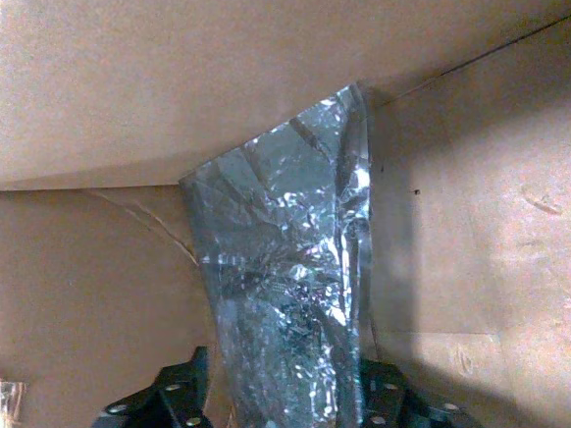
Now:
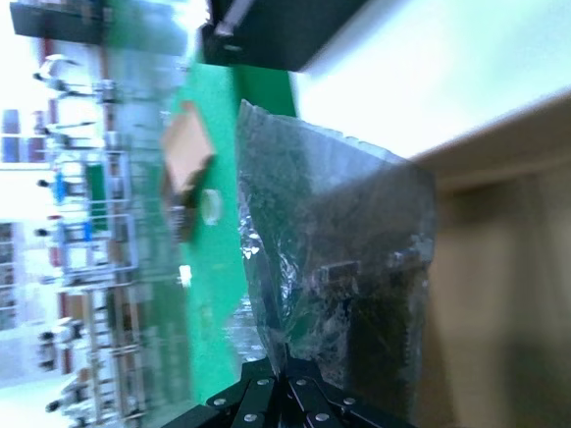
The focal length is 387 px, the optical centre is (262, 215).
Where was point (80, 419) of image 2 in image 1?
out of view
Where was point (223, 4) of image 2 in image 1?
out of view
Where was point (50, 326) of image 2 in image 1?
out of view
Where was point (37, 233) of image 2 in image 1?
out of view
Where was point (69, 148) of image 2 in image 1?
out of view
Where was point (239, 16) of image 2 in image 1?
out of view
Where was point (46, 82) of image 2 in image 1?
out of view
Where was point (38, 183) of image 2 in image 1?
out of view
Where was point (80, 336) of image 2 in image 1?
out of view
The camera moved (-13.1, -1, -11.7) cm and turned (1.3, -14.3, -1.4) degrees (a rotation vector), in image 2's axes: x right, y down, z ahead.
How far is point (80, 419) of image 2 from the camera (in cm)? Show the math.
In image 1: out of view, so can't triangulate
Depth by eye ≈ 582.8 cm
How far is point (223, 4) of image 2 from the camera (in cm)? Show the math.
In image 1: out of view, so can't triangulate
Depth by eye ≈ 53.7 cm
